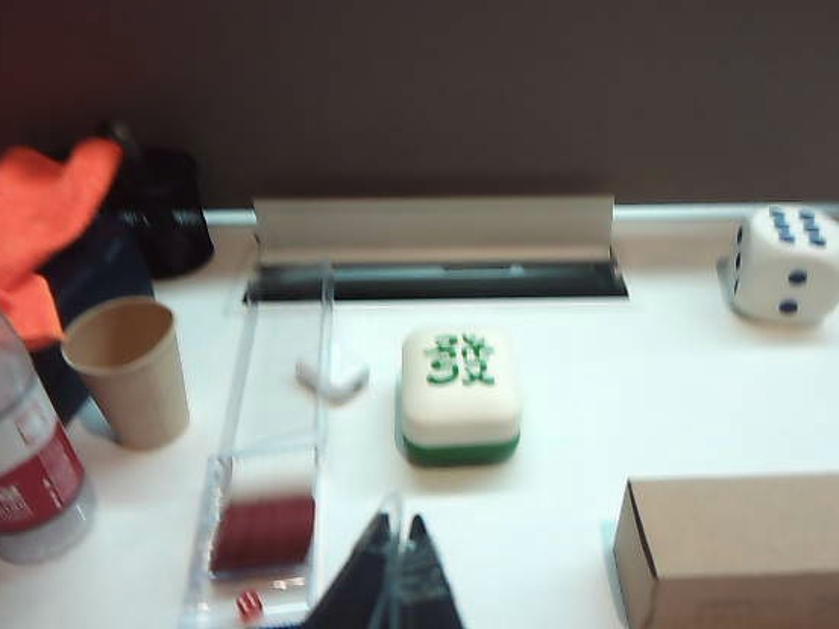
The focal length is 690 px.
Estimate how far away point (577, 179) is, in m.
0.732
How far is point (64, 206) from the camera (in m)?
0.580
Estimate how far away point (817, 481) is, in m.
0.419
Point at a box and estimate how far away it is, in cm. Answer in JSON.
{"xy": [826, 552], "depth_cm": 38.1}
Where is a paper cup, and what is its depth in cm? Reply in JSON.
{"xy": [122, 344], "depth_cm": 50.7}
